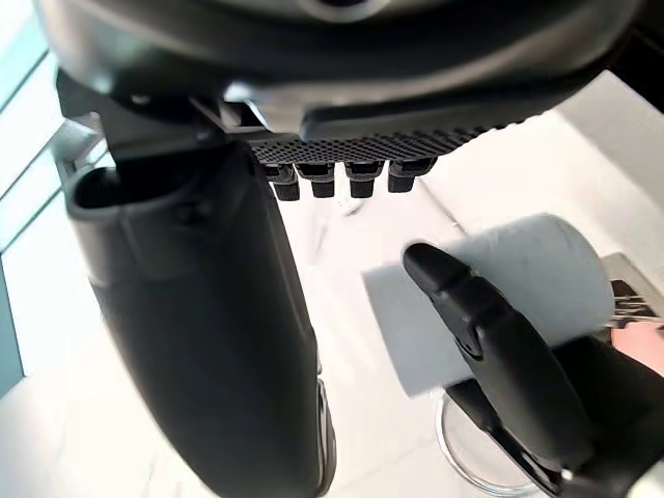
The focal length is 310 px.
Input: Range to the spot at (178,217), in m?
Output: around 0.047 meters
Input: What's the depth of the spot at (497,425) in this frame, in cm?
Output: around 17.8 centimeters
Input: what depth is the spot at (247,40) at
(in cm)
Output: around 3.9 centimeters
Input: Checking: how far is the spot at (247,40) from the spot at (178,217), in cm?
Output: around 2.6 centimeters
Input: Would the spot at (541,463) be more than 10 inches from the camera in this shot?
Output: nope
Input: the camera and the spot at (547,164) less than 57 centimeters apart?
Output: yep
